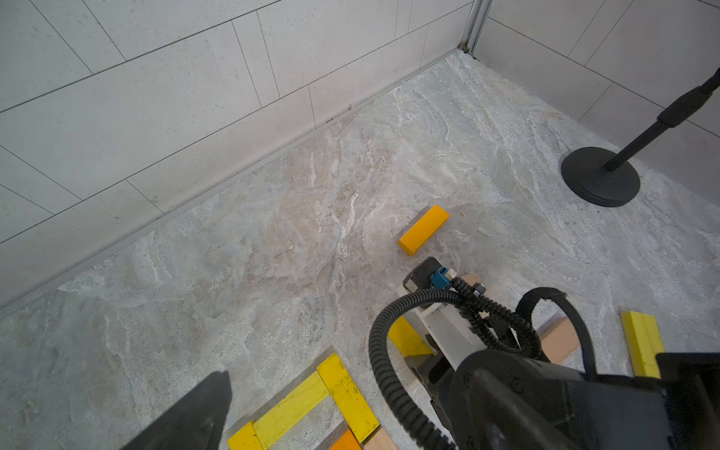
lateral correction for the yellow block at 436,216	Right.
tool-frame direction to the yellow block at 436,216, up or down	Down.
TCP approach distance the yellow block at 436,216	304 mm.
